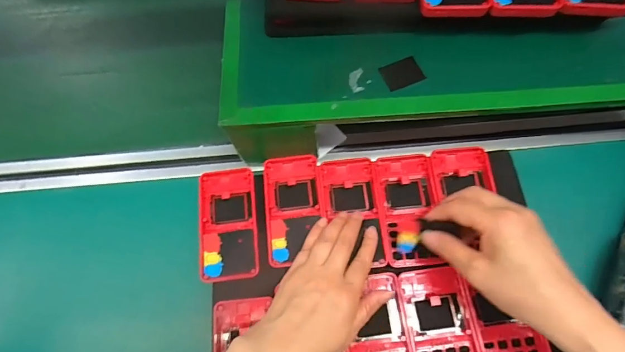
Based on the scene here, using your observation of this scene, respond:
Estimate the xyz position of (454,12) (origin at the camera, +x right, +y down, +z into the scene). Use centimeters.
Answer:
(13.2, -15.2, 34.4)

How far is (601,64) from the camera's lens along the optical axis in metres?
0.36

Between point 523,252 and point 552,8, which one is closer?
point 523,252

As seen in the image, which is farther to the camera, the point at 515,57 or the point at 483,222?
the point at 515,57

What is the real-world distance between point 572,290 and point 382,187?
0.20 meters

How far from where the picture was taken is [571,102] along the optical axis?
1.128 ft

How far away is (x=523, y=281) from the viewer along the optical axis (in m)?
0.27

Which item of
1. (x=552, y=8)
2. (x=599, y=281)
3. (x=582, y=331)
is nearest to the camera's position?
(x=582, y=331)

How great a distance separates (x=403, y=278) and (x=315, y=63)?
238 millimetres

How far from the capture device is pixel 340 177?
1.423 feet

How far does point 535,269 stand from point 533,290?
1.6 cm

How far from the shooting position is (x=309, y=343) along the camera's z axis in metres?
0.31

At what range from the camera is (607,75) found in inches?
14.10

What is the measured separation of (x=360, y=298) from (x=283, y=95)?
211 millimetres

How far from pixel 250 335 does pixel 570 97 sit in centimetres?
36.0

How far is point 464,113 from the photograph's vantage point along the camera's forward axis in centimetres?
36.6

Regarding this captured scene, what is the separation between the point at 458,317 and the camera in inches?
14.44

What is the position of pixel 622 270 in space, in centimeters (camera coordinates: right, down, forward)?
(30.1, 9.2, 36.0)

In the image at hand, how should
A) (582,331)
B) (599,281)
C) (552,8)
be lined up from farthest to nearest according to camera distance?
(599,281), (552,8), (582,331)

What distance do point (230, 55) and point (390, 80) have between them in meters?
0.17

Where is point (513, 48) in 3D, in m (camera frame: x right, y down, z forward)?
(0.210, -0.133, 0.387)

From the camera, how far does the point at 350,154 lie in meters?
0.46

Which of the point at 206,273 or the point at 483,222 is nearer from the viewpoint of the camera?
the point at 483,222
